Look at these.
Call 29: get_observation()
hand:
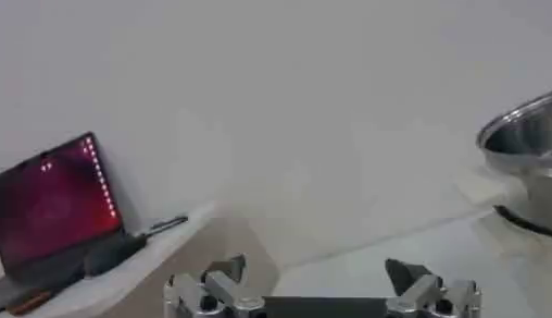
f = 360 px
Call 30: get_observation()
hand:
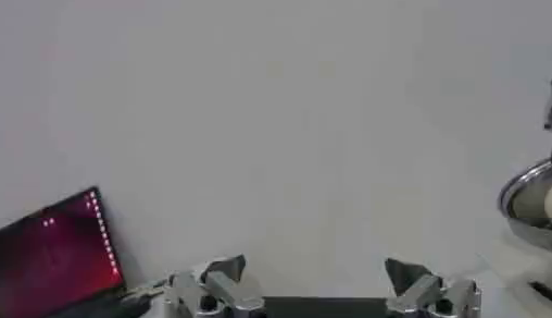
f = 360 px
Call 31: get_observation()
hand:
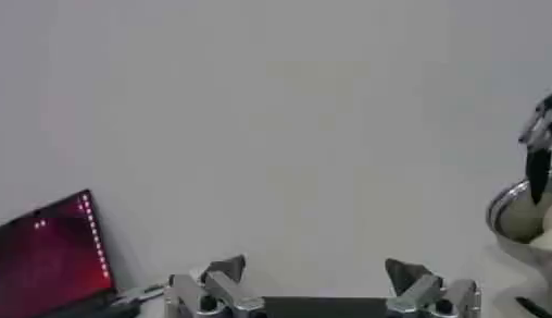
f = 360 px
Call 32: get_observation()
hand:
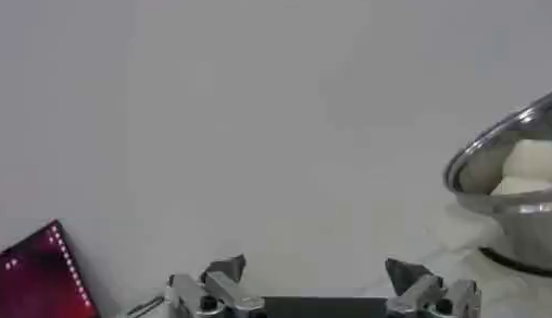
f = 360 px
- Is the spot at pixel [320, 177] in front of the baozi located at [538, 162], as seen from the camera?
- No
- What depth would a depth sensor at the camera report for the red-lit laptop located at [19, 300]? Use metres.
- ~0.866 meters
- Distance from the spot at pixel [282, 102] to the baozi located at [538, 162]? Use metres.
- ~0.450 meters
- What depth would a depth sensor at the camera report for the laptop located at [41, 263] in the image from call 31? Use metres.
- ~0.903 meters
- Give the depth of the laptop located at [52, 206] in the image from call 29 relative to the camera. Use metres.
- ~0.941 meters
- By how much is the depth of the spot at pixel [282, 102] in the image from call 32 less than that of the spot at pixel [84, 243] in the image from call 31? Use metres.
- 0.164 meters
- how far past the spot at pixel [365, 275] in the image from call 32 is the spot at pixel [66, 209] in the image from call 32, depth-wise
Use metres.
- ~0.141 meters
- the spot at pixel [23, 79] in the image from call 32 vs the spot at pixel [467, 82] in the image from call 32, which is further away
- The spot at pixel [23, 79] in the image from call 32
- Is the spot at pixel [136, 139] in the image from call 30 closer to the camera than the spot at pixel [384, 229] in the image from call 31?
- No
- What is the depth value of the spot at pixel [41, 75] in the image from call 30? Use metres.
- ~0.907 meters
